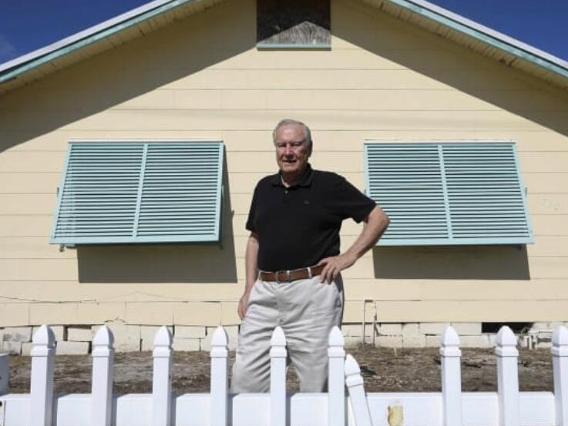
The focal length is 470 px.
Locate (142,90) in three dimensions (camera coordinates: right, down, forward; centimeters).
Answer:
(-181, -157, 619)

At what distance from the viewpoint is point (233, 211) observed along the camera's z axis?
19.4ft

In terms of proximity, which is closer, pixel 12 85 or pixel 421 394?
pixel 421 394

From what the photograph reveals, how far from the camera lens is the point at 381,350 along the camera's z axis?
18.6 ft

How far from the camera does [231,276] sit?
5.85 meters

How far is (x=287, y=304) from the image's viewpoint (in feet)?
7.74

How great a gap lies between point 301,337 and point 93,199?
418 centimetres

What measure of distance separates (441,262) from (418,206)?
77 cm

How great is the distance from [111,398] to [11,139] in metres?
5.63

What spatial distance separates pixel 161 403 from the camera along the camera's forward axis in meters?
1.43

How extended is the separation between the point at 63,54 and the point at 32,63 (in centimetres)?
38

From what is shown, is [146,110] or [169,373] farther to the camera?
[146,110]

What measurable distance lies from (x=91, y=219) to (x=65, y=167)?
755 millimetres

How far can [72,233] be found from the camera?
5.55 metres

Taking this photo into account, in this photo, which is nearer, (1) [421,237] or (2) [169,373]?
(2) [169,373]

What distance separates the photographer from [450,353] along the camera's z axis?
142 cm

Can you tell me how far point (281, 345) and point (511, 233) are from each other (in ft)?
16.0

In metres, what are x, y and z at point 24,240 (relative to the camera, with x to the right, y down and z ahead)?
(-3.21, 0.35, 5.91)

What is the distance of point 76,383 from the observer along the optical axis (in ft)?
14.5

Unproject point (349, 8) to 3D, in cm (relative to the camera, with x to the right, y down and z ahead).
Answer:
(87, -268, 631)

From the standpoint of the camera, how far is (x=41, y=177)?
6.01m
